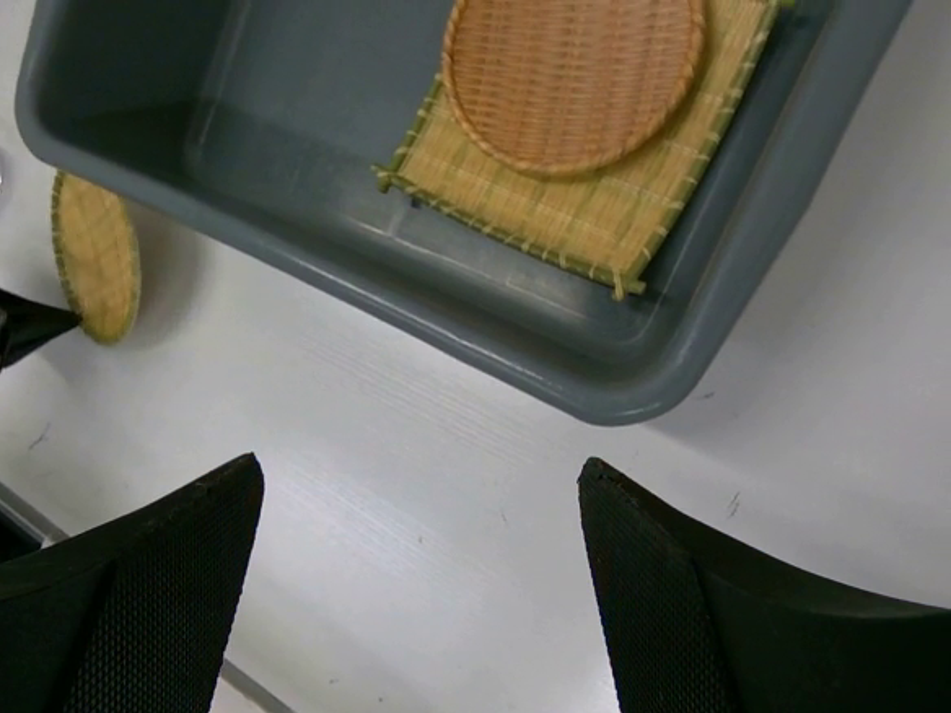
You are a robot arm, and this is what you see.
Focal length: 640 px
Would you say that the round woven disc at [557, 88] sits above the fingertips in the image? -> Yes.
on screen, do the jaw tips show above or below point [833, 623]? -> In the photo, the jaw tips are above point [833, 623].
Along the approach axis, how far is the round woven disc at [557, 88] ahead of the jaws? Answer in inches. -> The round woven disc at [557, 88] is 14.3 inches ahead.
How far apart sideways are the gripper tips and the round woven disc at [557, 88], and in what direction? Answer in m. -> Looks like 0.082 metres to the right.
